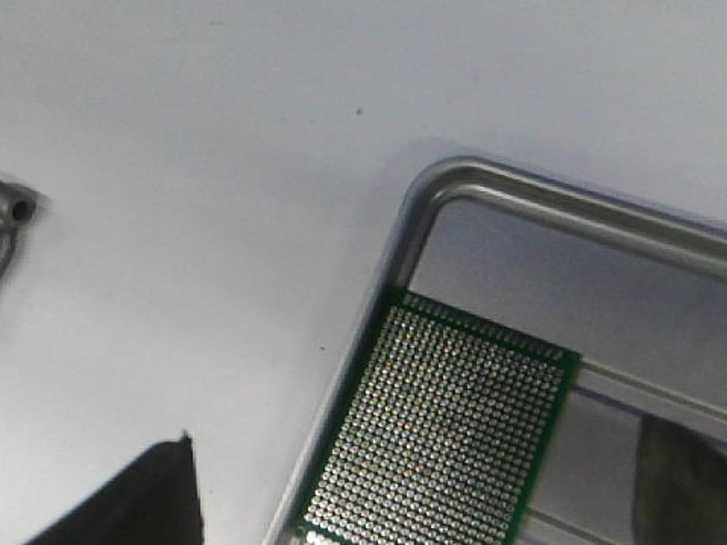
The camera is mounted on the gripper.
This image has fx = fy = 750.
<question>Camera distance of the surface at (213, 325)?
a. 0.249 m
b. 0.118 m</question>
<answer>a</answer>
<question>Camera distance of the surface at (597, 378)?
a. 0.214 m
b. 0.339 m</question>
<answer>a</answer>
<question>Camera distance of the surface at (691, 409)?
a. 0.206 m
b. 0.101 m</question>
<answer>a</answer>
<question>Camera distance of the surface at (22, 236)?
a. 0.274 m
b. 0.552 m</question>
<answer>a</answer>
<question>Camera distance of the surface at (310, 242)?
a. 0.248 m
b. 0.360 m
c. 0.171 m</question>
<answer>a</answer>
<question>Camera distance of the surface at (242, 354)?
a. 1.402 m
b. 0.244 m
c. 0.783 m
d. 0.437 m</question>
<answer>b</answer>
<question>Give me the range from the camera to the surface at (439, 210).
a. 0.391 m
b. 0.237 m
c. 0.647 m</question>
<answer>b</answer>
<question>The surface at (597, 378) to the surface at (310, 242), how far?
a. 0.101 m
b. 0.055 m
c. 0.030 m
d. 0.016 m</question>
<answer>a</answer>
